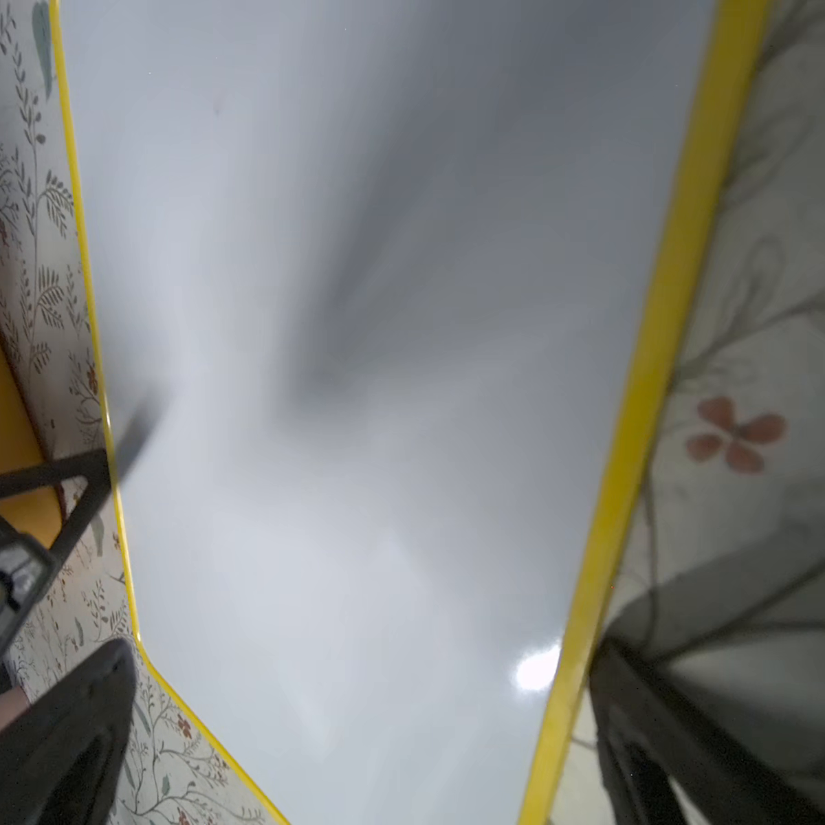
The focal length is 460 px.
The off-center distance of the whiteboard at pixel [377, 184] from the gripper centerline is 1mm to the right.
In the wrist camera image, the vertical offset of the whiteboard at pixel [377, 184] from the gripper's pointing line is 83mm up.
The forward distance from the fingertips along the gripper's axis to the whiteboard at pixel [377, 184] is 51mm.
